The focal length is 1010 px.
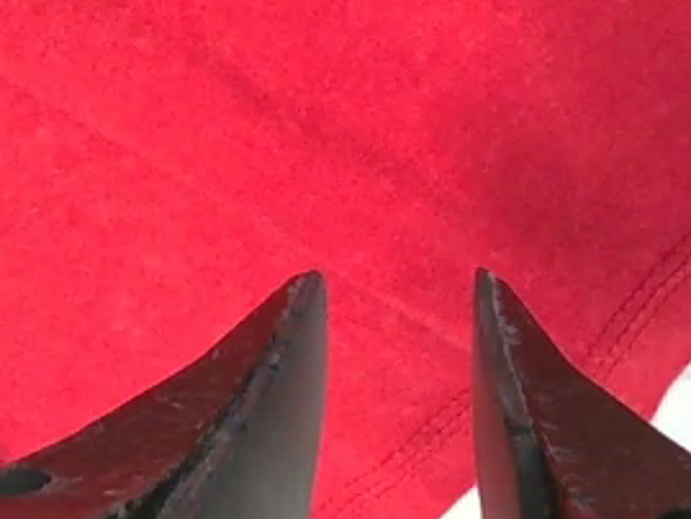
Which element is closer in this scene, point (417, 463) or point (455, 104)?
point (455, 104)

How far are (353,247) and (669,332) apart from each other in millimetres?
72

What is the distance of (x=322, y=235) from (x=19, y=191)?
0.196 ft

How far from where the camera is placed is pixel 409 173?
19.7 cm

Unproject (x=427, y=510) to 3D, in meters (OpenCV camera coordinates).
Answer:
(0.020, 0.060, 0.249)

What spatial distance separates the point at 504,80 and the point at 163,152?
0.218ft

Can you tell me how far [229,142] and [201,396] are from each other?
3.97 inches

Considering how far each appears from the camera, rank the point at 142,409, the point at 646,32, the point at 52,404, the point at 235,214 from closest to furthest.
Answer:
the point at 142,409 → the point at 646,32 → the point at 235,214 → the point at 52,404

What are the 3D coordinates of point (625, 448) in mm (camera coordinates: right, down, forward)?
(23, 16, 84)

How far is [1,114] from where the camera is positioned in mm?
193

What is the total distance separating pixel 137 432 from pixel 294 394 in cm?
2.9

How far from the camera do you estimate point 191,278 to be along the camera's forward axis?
8.37 inches

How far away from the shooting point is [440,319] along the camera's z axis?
0.211m

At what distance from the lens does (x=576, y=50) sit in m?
0.182

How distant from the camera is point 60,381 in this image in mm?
230

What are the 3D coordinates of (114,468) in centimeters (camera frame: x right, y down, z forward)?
(-1.8, 1.6, 8.2)

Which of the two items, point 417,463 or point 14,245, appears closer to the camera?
point 14,245

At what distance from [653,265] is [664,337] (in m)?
0.019

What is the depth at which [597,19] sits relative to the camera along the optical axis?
178 mm

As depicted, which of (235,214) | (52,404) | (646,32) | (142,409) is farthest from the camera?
(52,404)

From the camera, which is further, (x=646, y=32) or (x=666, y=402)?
(x=666, y=402)

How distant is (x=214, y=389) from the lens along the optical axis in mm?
102

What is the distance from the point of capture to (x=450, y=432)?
0.232m
